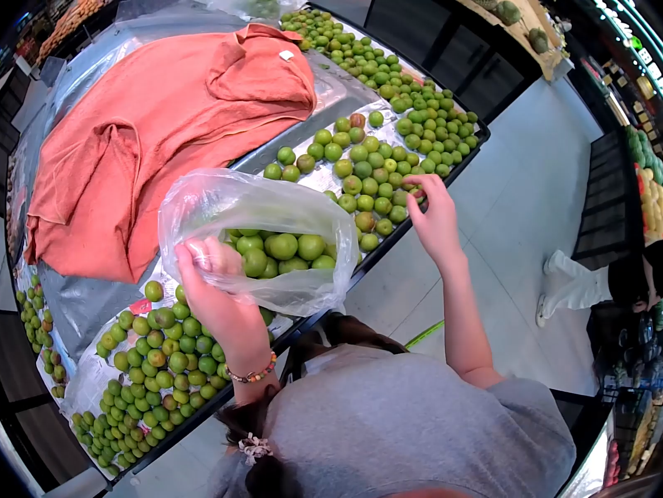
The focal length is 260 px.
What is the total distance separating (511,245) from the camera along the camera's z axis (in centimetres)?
171.7

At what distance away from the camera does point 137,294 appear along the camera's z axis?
38.9 centimetres

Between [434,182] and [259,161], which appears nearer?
[434,182]

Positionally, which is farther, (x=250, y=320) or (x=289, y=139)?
(x=289, y=139)

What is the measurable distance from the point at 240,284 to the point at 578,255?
268.6 centimetres

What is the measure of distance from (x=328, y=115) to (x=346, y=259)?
1.235 ft

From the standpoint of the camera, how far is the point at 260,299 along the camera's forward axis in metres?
0.241

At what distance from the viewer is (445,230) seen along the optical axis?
318mm

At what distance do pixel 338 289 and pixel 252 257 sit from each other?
0.118 metres

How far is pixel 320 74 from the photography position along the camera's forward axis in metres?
0.499

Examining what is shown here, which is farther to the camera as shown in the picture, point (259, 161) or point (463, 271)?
point (259, 161)

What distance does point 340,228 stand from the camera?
283 millimetres

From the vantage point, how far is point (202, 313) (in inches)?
7.93

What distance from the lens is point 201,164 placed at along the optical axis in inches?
15.53

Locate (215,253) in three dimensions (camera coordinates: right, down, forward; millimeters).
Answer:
(-107, 4, 220)

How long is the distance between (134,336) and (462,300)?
59.2 centimetres

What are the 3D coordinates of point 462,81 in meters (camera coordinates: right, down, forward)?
(1.068, -1.387, 1.571)

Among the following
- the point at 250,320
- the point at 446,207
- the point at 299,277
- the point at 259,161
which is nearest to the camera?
the point at 250,320

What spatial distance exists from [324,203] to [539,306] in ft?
7.635

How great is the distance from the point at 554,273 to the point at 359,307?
1.795 meters

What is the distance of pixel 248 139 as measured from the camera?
424 mm

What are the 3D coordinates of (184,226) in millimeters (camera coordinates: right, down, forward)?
(-135, -20, 207)

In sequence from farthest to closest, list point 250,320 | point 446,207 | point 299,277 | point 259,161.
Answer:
point 259,161, point 446,207, point 299,277, point 250,320
